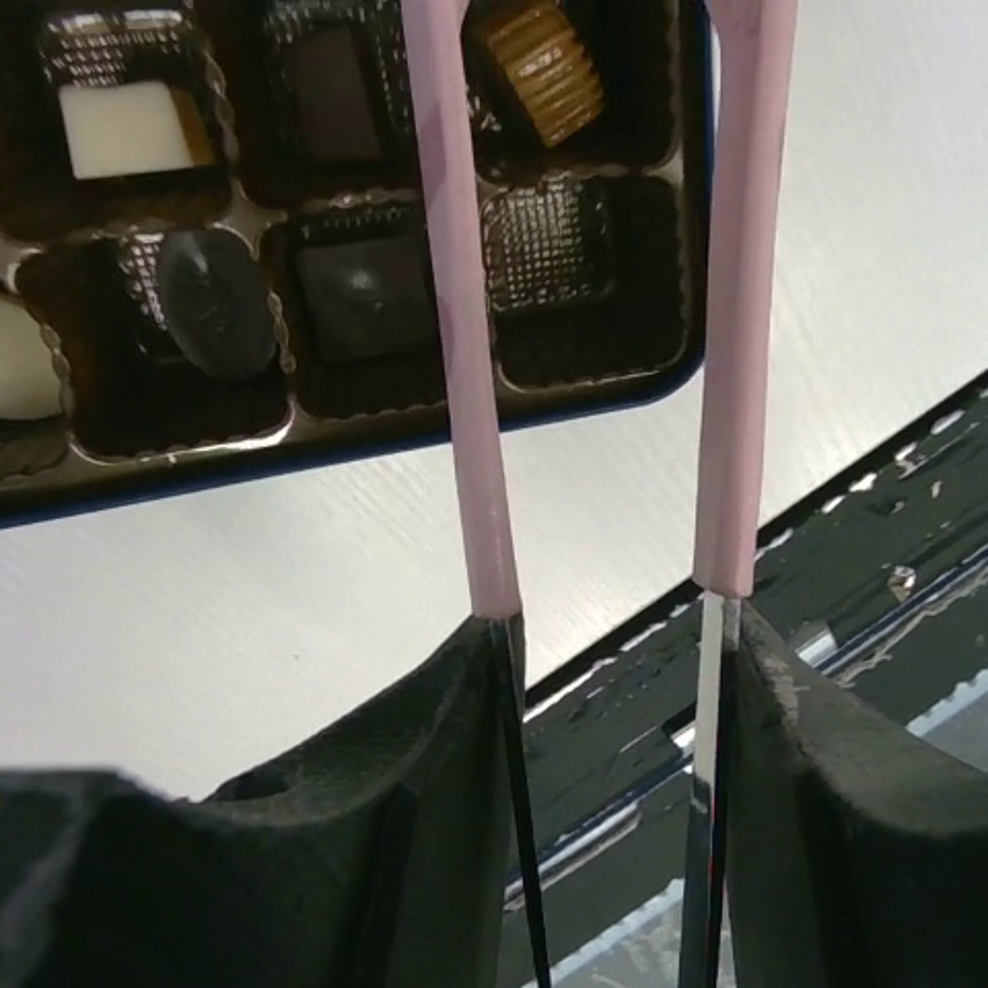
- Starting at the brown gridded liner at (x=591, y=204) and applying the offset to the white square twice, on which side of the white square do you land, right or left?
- left
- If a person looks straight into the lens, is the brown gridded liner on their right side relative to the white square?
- no
